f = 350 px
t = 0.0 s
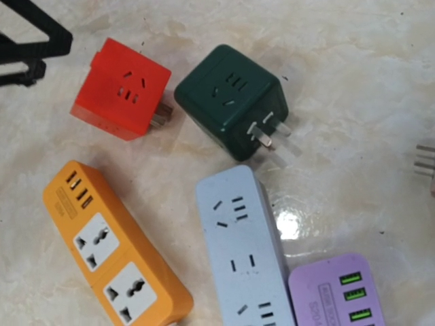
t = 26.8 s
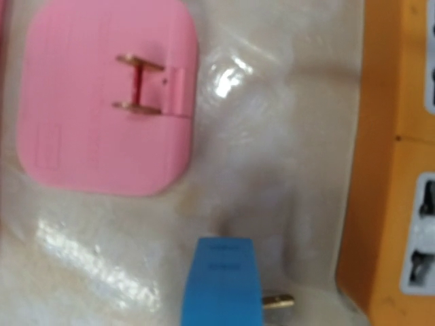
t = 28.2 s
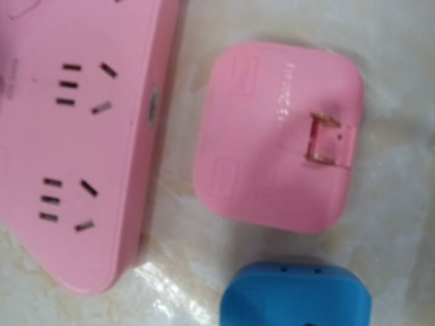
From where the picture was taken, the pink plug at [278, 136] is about 11.9 centimeters away.
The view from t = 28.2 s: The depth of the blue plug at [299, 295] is 11.5 centimeters.
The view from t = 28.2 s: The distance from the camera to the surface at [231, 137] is 12.2 centimeters.
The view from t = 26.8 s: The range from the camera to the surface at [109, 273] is 12.1 centimeters.
